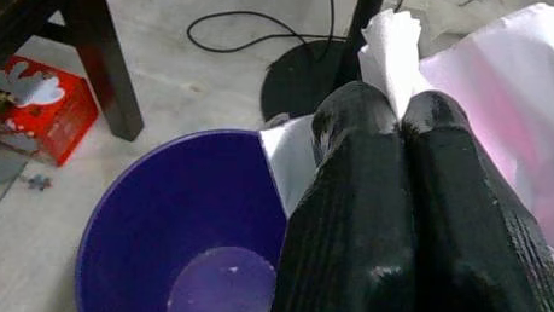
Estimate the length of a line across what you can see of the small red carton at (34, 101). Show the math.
Real span ≈ 14.2 cm
Edges: (11, 148), (51, 68)
Span in pixels = √((51 - 11)² + (148 - 68)²) = 89 px
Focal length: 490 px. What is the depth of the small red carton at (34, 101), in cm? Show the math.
Distance = focal length × real span / span in pixels = 490 × 14.2 / 89 = 78.2 cm
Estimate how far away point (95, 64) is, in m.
0.672
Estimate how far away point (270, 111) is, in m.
0.904
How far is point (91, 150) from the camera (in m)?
0.824
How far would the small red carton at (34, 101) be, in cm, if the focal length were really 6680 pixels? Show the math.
Distance = focal length × real span / span in pixels = 6680 × 14.2 / 89 = 1065.8 cm
